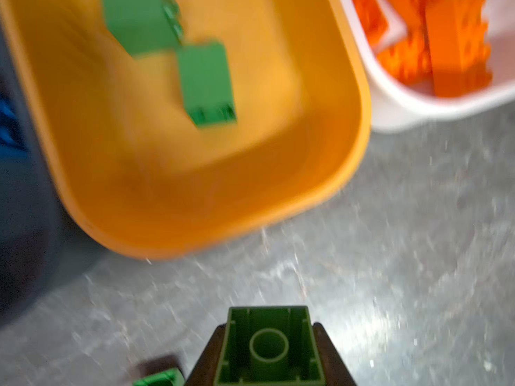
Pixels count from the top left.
Q1. check: width of the small green plastic brick at pixel (202, 60) < 5.8 cm?
(A) Yes
(B) No
A1. A

Q2. How far are the small green plastic brick at pixel (202, 60) and the orange plastic brick at pixel (402, 59) from each other?
(A) 20.9 cm
(B) 14.8 cm
A2. B

